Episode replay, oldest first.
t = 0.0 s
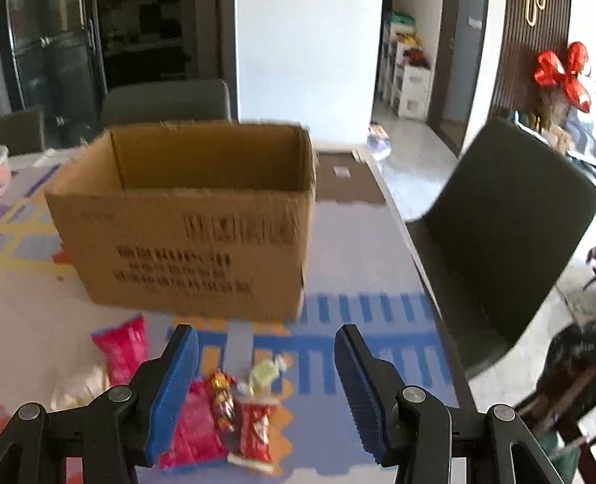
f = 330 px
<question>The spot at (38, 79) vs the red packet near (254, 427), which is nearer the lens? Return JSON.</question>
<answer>{"value": "red packet near (254, 427)"}</answer>
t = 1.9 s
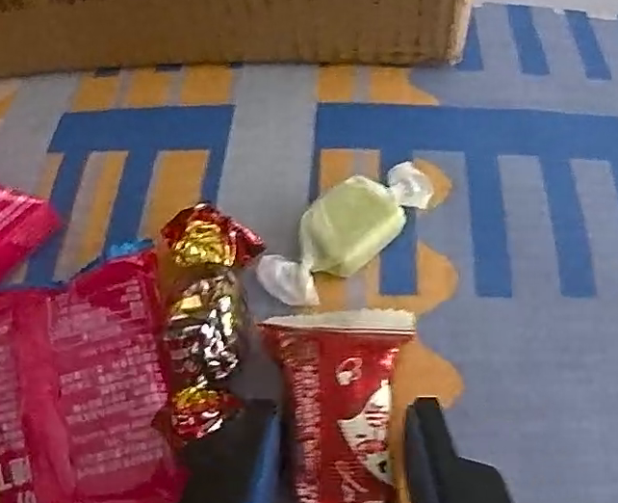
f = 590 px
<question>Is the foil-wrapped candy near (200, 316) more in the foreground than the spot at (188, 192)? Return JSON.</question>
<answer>{"value": true}</answer>
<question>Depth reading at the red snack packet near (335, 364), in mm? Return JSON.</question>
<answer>{"value_mm": 117}</answer>
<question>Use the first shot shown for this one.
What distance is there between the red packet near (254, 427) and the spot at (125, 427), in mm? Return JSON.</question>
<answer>{"value_mm": 180}</answer>
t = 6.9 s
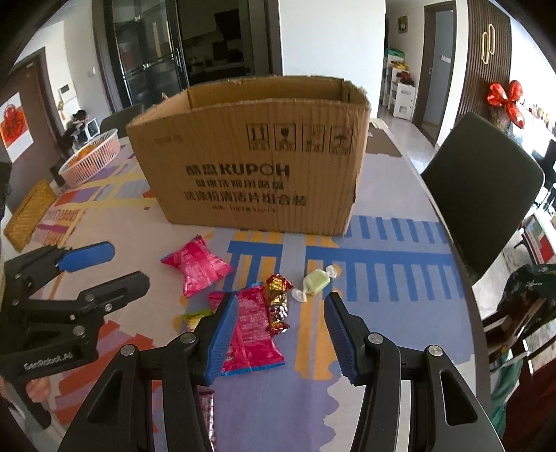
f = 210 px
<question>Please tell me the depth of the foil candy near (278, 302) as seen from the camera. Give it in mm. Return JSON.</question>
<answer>{"value_mm": 175}</answer>
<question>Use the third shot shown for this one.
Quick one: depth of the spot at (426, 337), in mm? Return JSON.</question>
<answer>{"value_mm": 156}</answer>
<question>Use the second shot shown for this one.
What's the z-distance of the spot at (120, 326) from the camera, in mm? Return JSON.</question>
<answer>{"value_mm": 130}</answer>
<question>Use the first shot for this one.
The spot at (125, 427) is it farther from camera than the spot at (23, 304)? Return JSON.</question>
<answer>{"value": false}</answer>
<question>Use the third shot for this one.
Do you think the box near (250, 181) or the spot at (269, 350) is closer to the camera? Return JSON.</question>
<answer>{"value": "spot at (269, 350)"}</answer>
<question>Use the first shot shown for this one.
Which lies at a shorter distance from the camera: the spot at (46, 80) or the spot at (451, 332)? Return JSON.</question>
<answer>{"value": "spot at (451, 332)"}</answer>
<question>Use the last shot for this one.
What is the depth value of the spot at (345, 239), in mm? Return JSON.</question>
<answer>{"value_mm": 238}</answer>
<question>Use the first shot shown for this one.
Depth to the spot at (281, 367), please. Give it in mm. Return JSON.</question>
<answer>{"value_mm": 274}</answer>
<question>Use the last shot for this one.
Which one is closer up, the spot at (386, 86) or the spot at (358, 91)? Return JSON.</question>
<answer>{"value": "spot at (358, 91)"}</answer>
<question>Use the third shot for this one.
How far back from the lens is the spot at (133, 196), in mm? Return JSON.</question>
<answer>{"value_mm": 327}</answer>
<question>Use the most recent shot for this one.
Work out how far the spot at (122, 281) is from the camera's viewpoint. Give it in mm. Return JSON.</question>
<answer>{"value_mm": 106}</answer>
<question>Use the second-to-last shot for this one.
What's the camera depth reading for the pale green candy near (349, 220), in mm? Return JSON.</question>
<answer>{"value_mm": 144}</answer>
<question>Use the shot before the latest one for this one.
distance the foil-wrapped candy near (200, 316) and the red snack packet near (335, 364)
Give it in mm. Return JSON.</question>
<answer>{"value_mm": 31}</answer>
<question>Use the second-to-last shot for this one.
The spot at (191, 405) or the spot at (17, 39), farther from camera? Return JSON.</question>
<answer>{"value": "spot at (17, 39)"}</answer>
